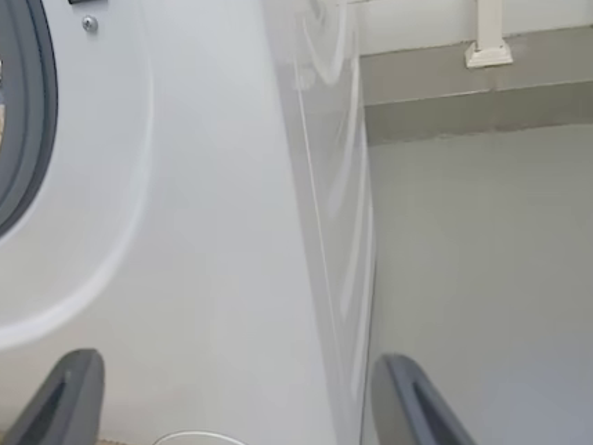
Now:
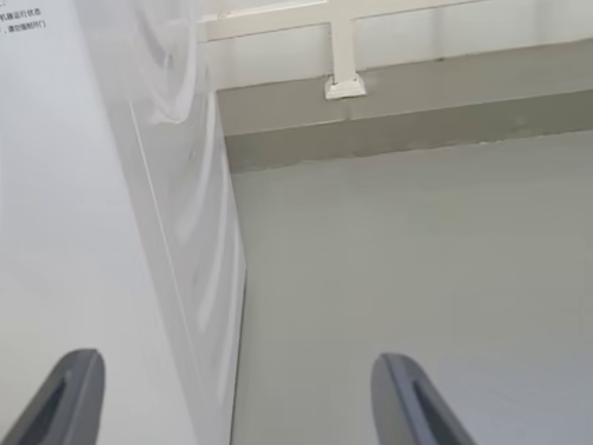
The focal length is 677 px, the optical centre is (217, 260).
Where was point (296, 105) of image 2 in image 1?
[435, 74]
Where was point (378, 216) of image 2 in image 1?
[523, 198]
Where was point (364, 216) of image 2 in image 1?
[507, 197]
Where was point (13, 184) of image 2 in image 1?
[166, 153]
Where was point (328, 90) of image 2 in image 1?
[470, 58]
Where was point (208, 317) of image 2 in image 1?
[350, 303]
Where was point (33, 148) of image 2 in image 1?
[192, 114]
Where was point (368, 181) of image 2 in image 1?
[510, 159]
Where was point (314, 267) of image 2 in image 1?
[451, 251]
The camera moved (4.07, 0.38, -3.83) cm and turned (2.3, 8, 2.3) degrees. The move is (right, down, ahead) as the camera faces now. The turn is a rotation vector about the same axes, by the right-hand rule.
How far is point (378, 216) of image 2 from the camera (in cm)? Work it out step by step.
Same point in image 1: (523, 198)
Lens distortion: small
With the camera's turn undone = (523, 198) rotated by (-2.3, -8, -2.3) degrees = (413, 218)
Shift in x = 413 - 378 = 35 px
Pixels from centre = 413 - 217 = 196 px
Depth = (focal length * move right - pixels from centre * move ahead) / shift = (677 * 4.07 - 196 * (-3.83)) / 35 = (2755.39 - (-750.68)) / 35 = 3506.07 / 35 = 100.2 cm
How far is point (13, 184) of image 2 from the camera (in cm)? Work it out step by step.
Same point in image 1: (166, 153)
Lens distortion: small
With the camera's turn undone = (166, 153) rotated by (-2.3, -8, -2.3) degrees = (66, 183)
Shift in x = 66 - 13 = 53 px
Pixels from centre = 66 - 217 = -151 px
Depth = (focal length * move right - pixels from centre * move ahead) / shift = (677 * 4.07 - (-151) * (-3.83)) / 53 = (2755.39 - 578.33) / 53 = 2177.06 / 53 = 41.1 cm
